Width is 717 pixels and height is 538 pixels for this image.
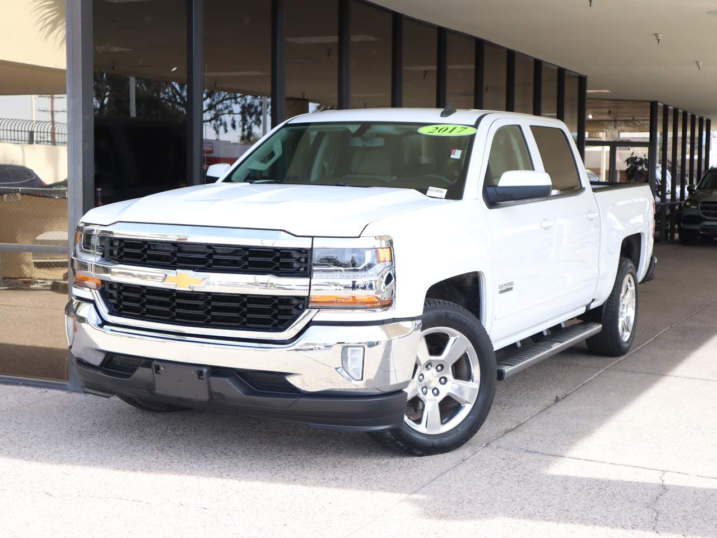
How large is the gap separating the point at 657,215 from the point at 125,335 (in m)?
19.9

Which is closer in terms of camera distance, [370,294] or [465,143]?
[370,294]

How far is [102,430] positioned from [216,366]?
1437 mm

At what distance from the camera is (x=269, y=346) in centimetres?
434

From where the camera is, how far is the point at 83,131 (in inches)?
251

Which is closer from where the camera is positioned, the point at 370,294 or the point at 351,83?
the point at 370,294

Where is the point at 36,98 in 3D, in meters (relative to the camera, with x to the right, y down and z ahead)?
(-2.36, -1.25, 6.63)

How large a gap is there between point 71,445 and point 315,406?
171 centimetres

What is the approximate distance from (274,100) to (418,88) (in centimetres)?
318

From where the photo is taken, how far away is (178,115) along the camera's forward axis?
7.77 metres

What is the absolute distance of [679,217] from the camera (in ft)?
71.5

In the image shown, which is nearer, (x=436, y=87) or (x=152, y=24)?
(x=152, y=24)

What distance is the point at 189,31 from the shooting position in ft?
25.0

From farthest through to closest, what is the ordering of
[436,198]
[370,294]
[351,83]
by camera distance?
[351,83], [436,198], [370,294]

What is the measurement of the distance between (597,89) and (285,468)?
59.6ft

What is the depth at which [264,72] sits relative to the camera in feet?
30.2

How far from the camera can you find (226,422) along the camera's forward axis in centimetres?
559

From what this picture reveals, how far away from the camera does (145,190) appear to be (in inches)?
302

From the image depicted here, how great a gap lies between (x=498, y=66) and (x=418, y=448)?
10.5 meters

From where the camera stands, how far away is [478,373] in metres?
5.04

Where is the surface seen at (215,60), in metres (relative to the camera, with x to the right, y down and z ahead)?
(-1.33, -1.93, 8.38)

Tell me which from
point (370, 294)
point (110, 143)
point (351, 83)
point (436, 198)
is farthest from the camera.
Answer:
point (351, 83)

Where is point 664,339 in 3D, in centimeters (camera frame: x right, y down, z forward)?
(290, 67, 855)
